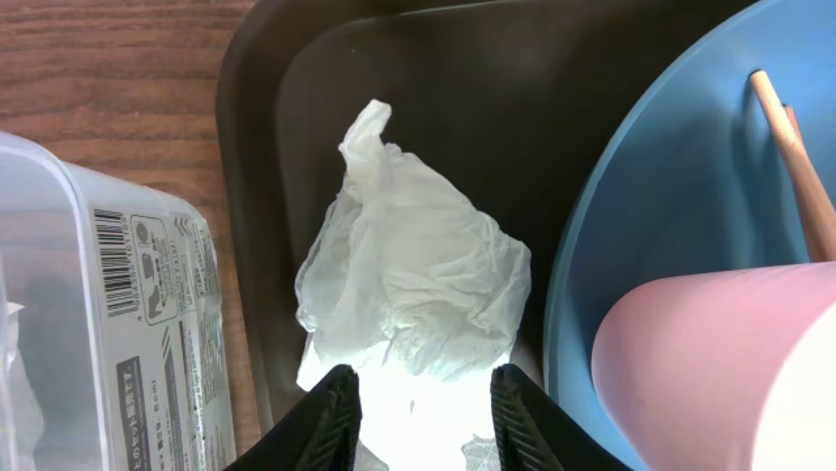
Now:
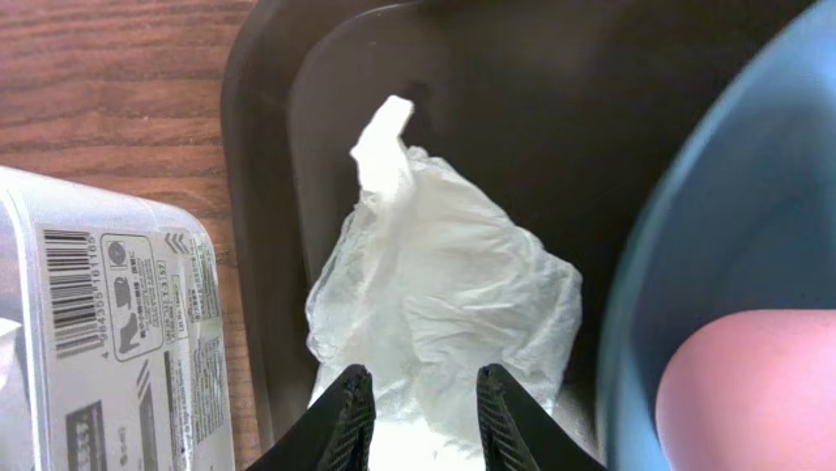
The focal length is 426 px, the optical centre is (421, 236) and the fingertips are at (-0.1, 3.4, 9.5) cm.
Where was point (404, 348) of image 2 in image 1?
[384, 315]
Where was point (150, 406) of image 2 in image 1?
[171, 366]
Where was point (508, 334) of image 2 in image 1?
[472, 300]
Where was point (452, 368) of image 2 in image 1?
[426, 330]
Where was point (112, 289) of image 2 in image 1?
[141, 263]
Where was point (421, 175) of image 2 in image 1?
[397, 168]
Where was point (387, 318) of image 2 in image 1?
[368, 291]
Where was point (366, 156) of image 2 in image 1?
[352, 152]
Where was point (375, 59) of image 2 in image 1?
[356, 66]
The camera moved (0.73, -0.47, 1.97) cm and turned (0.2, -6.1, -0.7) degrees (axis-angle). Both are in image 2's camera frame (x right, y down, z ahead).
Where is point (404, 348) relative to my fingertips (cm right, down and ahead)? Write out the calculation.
Match in image 1: (384, 315)
Lens distortion: small
Corrected for the turn = (384, 315) rotated by (-0.2, 6.1, 0.7) degrees = (428, 316)
Disparity in y = 316 - 348 = -32 px
Pixels from centre = 316 - 236 = 80 px
Depth = (focal length * move down - pixels from centre * move ahead) / disparity = (426 * (-0.47) - 80 * 1.97) / (-32) = (-200.22 - 157.6) / (-32) = -357.82 / (-32) = 11.2 cm
Right of the camera = (x - centre x) * depth / focal length = (404 - 421) * 11.2 / 426 = -0.4 cm
Down from the camera = (y - centre y) * depth / focal length = (348 - 236) * 11.2 / 426 = 2.9 cm
Offset = (right, down, depth) - fingertips = (-0.4, 2.9, 11.2) - (-0.1, 3.4, 9.5) = (-0.3, -0.5, 1.7) cm
Would closing now pinch that exact spot? no
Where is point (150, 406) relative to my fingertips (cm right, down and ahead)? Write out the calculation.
Match in image 1: (171, 366)
Lens distortion: small
Corrected for the turn = (171, 366) rotated by (-0.2, 6.1, 0.7) degrees = (227, 358)
Disparity in x = 227 - 150 = 77 px
Pixels from centre = 227 - 421 = -194 px
Depth = (focal length * move right - pixels from centre * move ahead) / disparity = (426 * 0.73 - (-194) * 1.97) / 77 = (310.98 - (-382.18)) / 77 = 693.16 / 77 = 9.0 cm
Right of the camera = (x - centre x) * depth / focal length = (150 - 421) * 9.0 / 426 = -5.7 cm
Down from the camera = (y - centre y) * depth / focal length = (406 - 236) * 9.0 / 426 = 3.6 cm
Offset = (right, down, depth) - fingertips = (-5.7, 3.6, 9.0) - (-0.1, 3.4, 9.5) = (-5.6, 0.2, -0.5) cm
Would closing now pinch that exact spot? no
